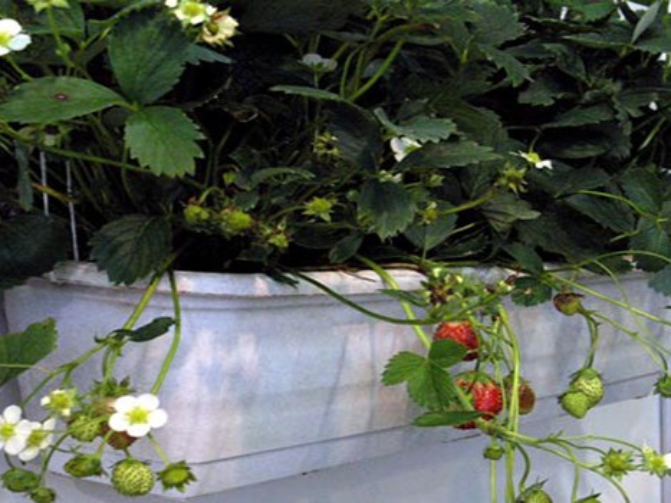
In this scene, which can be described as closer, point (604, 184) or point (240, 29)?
point (240, 29)

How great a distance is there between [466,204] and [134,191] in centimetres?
21

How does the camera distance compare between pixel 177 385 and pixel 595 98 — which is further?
pixel 595 98

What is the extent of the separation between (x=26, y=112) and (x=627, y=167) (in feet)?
1.61

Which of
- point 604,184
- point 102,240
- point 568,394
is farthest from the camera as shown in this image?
point 604,184

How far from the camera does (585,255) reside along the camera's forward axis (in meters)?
0.64

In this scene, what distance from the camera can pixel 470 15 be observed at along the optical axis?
466 mm

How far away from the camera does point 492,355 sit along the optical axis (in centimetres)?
54

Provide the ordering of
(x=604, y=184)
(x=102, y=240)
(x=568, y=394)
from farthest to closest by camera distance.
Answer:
1. (x=604, y=184)
2. (x=568, y=394)
3. (x=102, y=240)

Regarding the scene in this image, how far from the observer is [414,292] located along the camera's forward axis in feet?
1.78

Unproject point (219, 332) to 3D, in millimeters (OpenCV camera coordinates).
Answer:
(-62, 43, 483)

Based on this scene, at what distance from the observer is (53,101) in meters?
0.38

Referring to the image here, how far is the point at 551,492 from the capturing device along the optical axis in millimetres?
867

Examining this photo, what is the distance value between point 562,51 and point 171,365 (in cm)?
37

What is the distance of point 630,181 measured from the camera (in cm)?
65

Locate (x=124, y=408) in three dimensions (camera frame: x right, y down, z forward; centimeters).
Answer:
(-9, 7, 40)

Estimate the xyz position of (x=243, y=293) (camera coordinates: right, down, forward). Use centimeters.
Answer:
(-5, 2, 47)

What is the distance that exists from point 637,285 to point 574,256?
0.45ft

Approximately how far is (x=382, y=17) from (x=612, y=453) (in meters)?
0.27

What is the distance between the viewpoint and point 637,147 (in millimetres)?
752

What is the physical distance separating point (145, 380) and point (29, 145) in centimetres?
14

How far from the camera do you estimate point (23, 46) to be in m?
0.38
